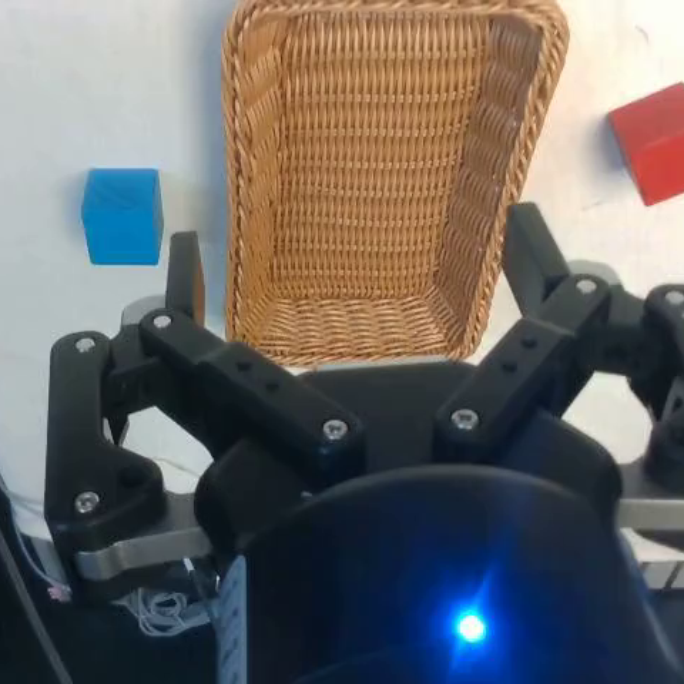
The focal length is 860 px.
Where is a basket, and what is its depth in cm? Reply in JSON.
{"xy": [384, 120], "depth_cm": 57.4}
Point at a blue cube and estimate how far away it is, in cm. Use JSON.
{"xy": [121, 205], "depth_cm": 59.6}
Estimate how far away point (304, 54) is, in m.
0.54
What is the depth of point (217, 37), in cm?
55.3
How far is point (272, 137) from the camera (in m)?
0.57
